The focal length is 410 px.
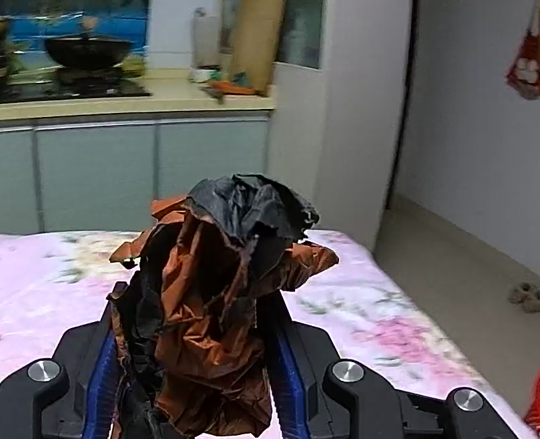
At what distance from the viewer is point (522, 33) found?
5.555 ft

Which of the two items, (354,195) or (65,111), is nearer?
(65,111)

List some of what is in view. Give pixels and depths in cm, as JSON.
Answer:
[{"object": "crumpled brown-and-black wrapper", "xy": [207, 332], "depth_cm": 8.7}]

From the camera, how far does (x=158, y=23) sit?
1524 mm

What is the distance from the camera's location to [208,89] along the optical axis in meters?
1.354

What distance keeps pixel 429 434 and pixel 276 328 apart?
1.69 inches

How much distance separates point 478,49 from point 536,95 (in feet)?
1.429

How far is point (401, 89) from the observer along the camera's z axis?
1.209 metres

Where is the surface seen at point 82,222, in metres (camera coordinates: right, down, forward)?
(-0.565, 0.013, 1.158)

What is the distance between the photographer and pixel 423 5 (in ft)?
7.196

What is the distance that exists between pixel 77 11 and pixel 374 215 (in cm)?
135.8

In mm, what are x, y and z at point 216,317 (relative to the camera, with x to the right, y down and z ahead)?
(-11, 22, 89)

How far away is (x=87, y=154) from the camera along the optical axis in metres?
1.081

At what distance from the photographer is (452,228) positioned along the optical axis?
234.9 cm

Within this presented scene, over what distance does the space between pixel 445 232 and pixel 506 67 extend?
1039 mm

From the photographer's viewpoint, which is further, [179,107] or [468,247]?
[468,247]

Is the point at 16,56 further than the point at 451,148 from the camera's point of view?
No

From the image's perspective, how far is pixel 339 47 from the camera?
104.4cm
